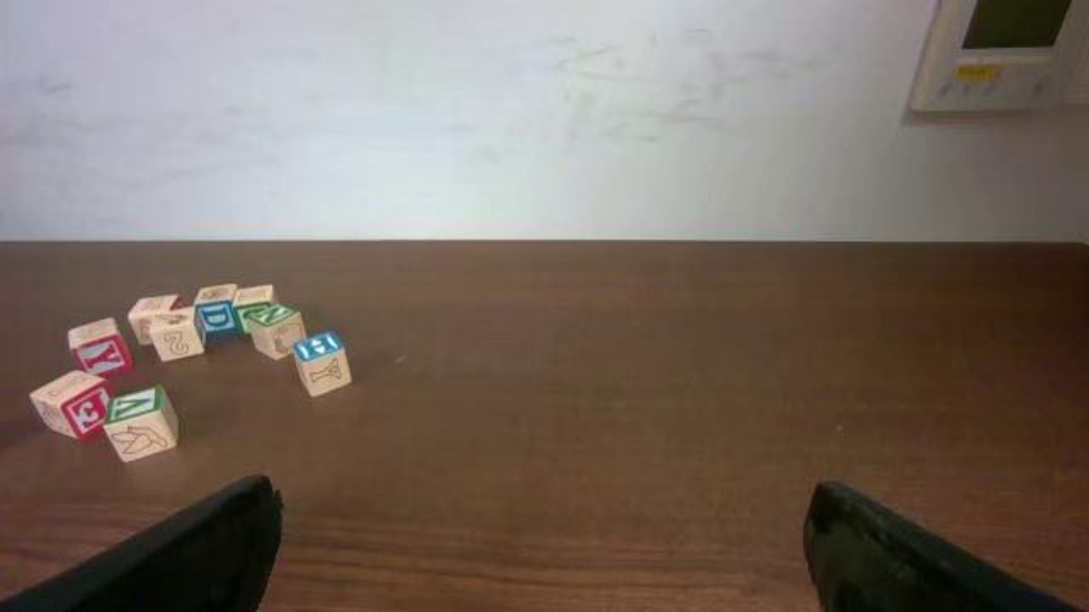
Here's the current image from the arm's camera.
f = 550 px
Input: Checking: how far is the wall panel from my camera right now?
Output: 50.3 centimetres
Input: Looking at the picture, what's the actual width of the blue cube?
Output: 3.4 centimetres
